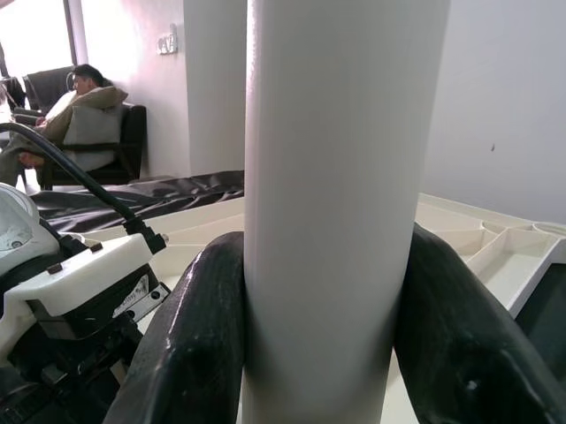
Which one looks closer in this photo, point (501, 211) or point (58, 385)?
point (58, 385)

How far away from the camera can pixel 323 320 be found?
0.211 ft

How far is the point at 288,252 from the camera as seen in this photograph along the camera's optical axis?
63mm

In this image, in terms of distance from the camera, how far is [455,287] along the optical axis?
0.202 ft

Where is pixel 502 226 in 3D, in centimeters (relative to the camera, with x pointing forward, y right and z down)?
(41.3, 25.6, 2.2)

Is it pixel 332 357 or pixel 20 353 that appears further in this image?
pixel 20 353

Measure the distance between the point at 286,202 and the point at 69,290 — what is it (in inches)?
4.12

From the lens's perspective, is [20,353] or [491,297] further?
[20,353]

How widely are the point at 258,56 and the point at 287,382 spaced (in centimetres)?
6.1

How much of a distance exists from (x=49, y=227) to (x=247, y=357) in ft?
0.565

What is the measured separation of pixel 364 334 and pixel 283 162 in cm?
3.5

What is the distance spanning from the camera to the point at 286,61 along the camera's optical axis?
5.8 centimetres

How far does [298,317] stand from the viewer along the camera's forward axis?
65mm

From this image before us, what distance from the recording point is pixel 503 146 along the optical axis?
508mm

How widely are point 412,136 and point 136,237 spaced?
0.123 metres

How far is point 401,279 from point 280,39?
48 mm

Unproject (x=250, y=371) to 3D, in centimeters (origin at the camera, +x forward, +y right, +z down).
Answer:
(7.4, -0.7, 3.4)

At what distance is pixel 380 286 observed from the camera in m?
0.065

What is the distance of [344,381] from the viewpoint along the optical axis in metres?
0.069

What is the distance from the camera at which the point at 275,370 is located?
0.229 ft

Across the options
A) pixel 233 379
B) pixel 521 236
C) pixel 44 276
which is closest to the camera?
pixel 233 379

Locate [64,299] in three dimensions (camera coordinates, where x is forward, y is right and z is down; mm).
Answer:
(126, -77, 32)

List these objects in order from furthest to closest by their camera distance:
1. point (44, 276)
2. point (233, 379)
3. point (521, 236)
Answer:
1. point (521, 236)
2. point (44, 276)
3. point (233, 379)
